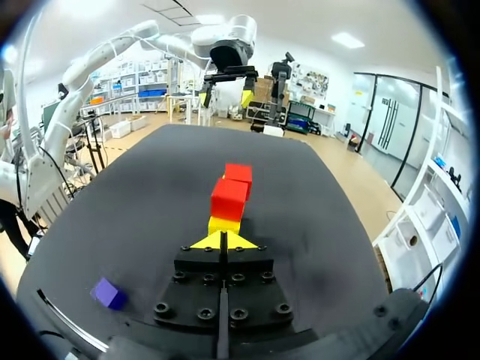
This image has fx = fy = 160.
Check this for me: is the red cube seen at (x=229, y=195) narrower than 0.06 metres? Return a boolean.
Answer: True
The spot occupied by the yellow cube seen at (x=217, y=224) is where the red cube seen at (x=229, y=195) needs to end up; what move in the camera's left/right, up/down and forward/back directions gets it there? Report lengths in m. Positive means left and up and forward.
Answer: (+0.011, -0.032, +0.011)
